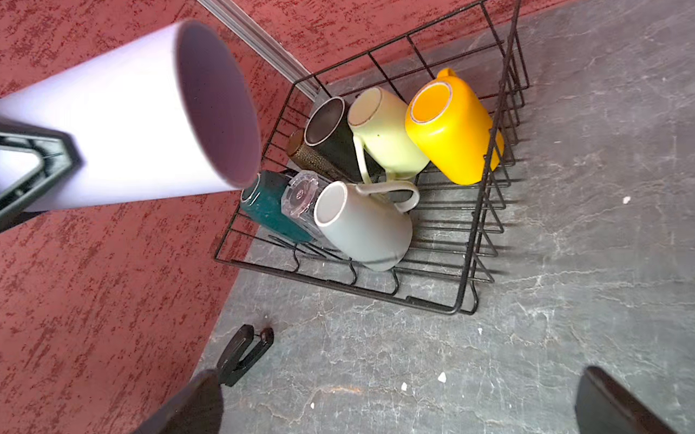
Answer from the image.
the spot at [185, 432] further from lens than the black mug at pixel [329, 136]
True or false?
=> False.
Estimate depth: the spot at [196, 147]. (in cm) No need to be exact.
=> 18
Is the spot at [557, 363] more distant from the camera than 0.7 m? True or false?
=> False.
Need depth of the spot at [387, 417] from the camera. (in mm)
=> 410
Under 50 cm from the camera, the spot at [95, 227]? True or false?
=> False.
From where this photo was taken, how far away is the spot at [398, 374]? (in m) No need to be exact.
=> 0.42
